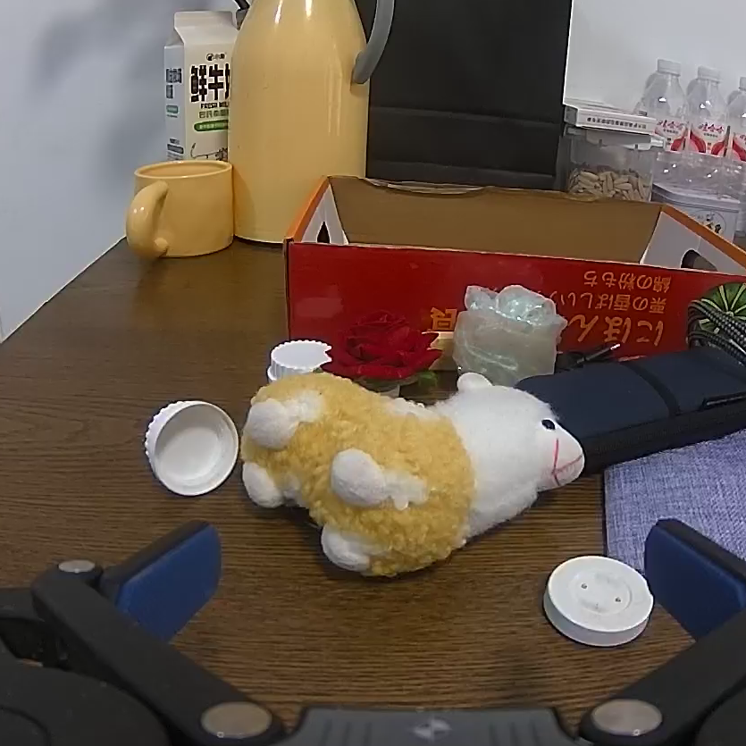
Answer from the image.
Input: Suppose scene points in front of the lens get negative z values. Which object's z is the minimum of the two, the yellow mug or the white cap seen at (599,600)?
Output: The yellow mug.
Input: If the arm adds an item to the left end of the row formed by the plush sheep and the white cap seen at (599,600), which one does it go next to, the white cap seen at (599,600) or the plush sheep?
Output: The plush sheep.
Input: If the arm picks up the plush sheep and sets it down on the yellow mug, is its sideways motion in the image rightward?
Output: No.
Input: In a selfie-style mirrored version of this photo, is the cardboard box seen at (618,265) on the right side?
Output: No.
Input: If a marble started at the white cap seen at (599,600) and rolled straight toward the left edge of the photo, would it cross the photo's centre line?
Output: Yes.
